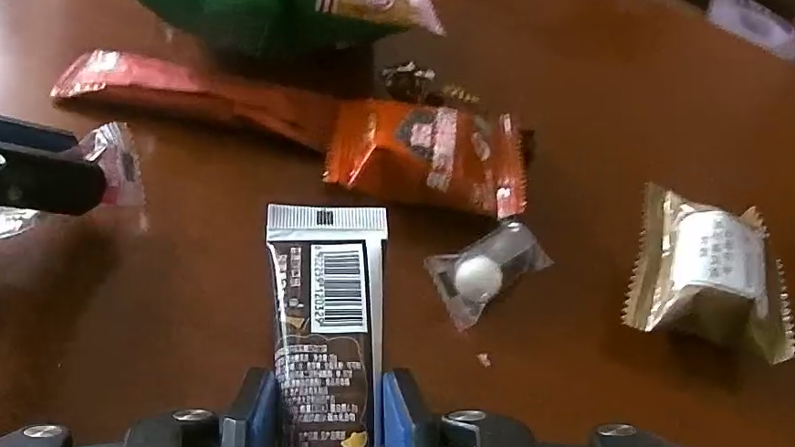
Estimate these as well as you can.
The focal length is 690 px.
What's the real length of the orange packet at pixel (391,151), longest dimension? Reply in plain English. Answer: The true length of the orange packet at pixel (391,151), not its pixel size, is 7.6 centimetres.
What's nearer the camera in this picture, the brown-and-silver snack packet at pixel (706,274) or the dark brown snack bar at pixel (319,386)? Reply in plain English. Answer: Of the two, the brown-and-silver snack packet at pixel (706,274) and the dark brown snack bar at pixel (319,386), the one nearest the camera is the dark brown snack bar.
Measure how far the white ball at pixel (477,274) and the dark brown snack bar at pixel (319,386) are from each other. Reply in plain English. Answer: The white ball at pixel (477,274) and the dark brown snack bar at pixel (319,386) are 12.1 centimetres apart.
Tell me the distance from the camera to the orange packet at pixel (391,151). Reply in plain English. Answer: The range from the camera to the orange packet at pixel (391,151) is 25.0 centimetres.
